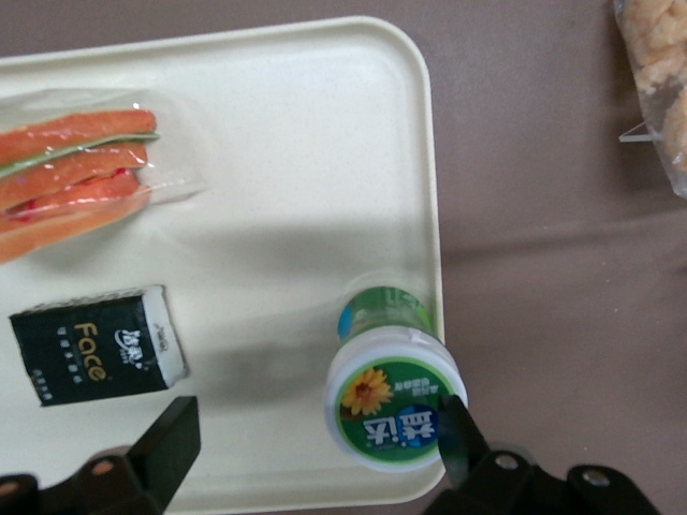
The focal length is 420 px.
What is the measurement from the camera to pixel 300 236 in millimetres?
224

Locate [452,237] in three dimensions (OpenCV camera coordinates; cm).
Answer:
(5.6, -1.1, 22.4)

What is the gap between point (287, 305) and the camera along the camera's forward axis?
0.761ft

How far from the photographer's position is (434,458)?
0.158m

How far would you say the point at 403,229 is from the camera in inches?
8.70

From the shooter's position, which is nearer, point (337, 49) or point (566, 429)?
point (337, 49)

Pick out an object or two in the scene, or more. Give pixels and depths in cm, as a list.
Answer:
- green gum (393, 401): 15.3 cm

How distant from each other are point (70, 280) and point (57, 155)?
97mm

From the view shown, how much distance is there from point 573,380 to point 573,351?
0.018 m

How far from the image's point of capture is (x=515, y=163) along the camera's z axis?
0.702 ft

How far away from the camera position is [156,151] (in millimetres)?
215

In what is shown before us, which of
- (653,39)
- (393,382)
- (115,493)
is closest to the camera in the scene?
(115,493)

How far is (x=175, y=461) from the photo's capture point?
121mm

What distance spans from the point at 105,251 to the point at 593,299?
0.272 m

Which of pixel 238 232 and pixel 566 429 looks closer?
pixel 238 232

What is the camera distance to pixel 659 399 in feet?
0.790

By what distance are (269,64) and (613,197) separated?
19.0 cm

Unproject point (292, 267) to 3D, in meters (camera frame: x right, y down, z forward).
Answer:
(-0.031, 0.005, 0.227)
